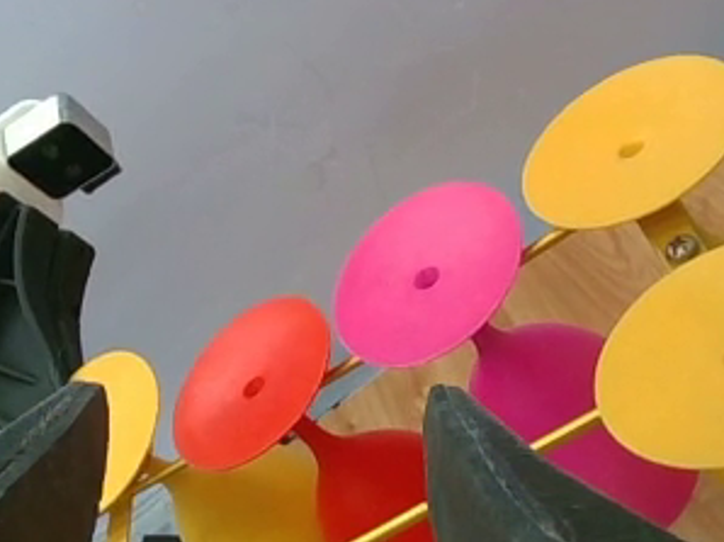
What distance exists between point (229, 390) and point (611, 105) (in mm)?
173

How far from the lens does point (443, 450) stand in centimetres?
12.9

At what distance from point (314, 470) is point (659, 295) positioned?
0.224 metres

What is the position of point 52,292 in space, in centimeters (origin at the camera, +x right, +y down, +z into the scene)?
(-14.6, 1.0, 43.7)

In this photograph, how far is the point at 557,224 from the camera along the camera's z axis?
12.01 inches

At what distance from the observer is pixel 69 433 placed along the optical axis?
123 mm

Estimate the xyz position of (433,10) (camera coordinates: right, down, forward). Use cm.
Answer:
(6.1, -22.6, 83.2)

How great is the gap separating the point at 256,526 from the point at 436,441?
1.009 feet

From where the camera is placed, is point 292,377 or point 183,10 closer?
point 292,377

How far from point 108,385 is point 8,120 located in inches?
6.05

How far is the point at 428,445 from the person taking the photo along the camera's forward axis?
0.469 feet

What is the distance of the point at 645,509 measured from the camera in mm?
396

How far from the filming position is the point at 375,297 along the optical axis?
1.109 ft

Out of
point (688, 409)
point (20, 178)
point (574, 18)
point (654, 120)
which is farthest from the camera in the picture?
point (574, 18)

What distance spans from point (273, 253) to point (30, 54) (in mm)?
284

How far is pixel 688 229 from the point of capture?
28.2cm

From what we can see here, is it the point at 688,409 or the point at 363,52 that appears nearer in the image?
the point at 688,409

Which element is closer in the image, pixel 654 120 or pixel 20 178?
pixel 654 120

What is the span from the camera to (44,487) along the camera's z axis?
0.111m

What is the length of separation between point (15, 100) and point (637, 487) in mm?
608

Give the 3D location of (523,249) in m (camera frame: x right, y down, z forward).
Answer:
(0.052, -0.007, 0.313)

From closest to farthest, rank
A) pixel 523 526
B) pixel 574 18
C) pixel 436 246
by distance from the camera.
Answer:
pixel 523 526 < pixel 436 246 < pixel 574 18

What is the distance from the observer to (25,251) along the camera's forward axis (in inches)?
16.73
